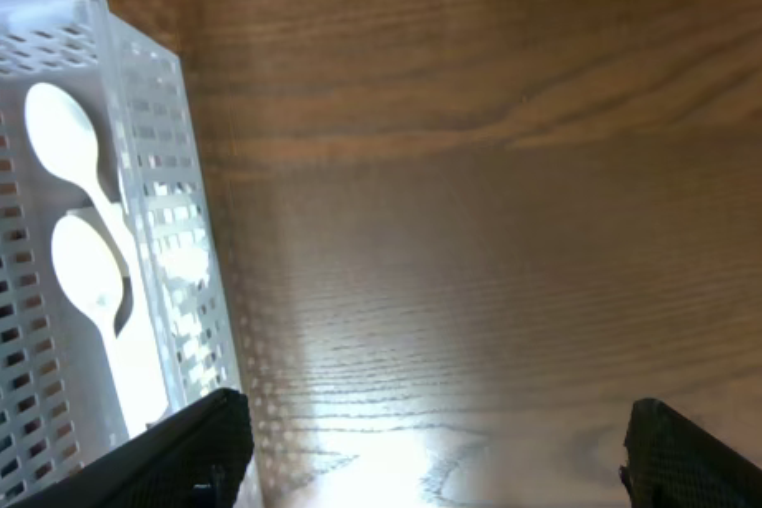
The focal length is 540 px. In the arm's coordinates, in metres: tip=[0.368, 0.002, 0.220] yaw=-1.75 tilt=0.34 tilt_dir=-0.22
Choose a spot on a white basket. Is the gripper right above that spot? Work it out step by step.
White basket: pixel (12, 381)
Where the gripper would land: (430, 261)
Offset right in the picture ≈ -0.231 m
Offset up in the picture ≈ -0.062 m
Picture right, in the arm's axes = (cos(yaw), sin(yaw)) = (cos(-1.75), sin(-1.75)) = (-0.178, -0.984)
Picture up, in the arm's axes = (-sin(yaw), cos(yaw)) = (0.984, -0.178)
Move = offset right * picture right + offset up * picture up = -0.231 * (-0.178, -0.984) + (-0.062) * (0.984, -0.178) = (-0.020, 0.238) m
Target = tip + move = (0.368, 0.002) + (-0.020, 0.238) = (0.348, 0.240) m
Length of the move = sqrt((-0.020)^2 + 0.238^2) = 0.239 m
Lined up (within 0.02 m)? 0.239 >= 0.02, so no
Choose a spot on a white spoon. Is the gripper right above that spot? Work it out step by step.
White spoon: pixel (85, 263)
Where the gripper would land: (430, 261)
Offset right in the picture ≈ -0.202 m
Offset up in the picture ≈ 0.000 m
Picture right, in the arm's axes = (cos(yaw), sin(yaw)) = (cos(-1.75), sin(-1.75)) = (-0.178, -0.984)
Picture up, in the arm's axes = (-sin(yaw), cos(yaw)) = (0.984, -0.178)
Move = offset right * picture right + offset up * picture up = -0.202 * (-0.178, -0.984) + 0.000 * (0.984, -0.178) = (0.036, 0.199) m
Target = tip + move = (0.368, 0.002) + (0.036, 0.199) = (0.404, 0.201) m
Length of the move = sqrt(0.036^2 + 0.199^2) = 0.202 m
Lined up (within 0.02 m)? 0.202 >= 0.02, so no
